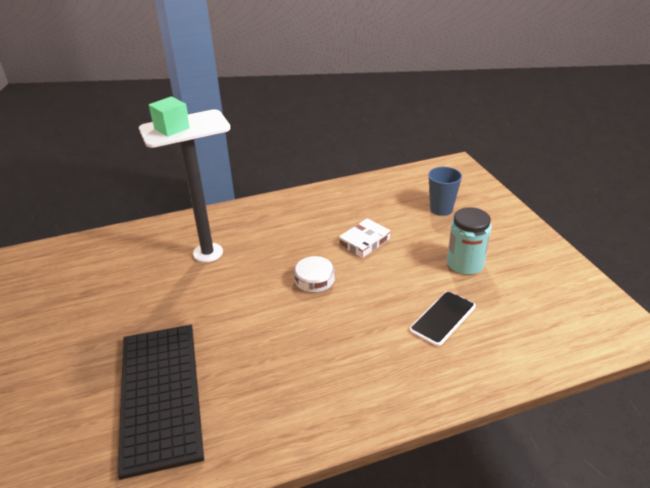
(1) Distance between the phone @ (x=442, y=318) and the box @ (x=364, y=237) please
Measure in inches. Number only.
Solution: 11
(2) Check whether the distance from the camera to the block @ (x=169, y=116) exceeds 20 in. (yes/no)
Solution: yes
(3) distance camera the box @ (x=364, y=237)
Measure in inches. Number only.
Solution: 53
(4) Measure the block @ (x=169, y=116) to the cup @ (x=444, y=191), straight line. Measure in inches. Number only.
Solution: 26
(5) How far from the point at (x=126, y=344) is the point at (x=203, y=217) (inches)? Number only.
Solution: 12
(6) what depth is the cup @ (x=444, y=191) at
Measure in inches. Number only.
Solution: 55
(7) How far is the phone @ (x=442, y=318) from where the picture was taken (inches)? Number only.
Solution: 46
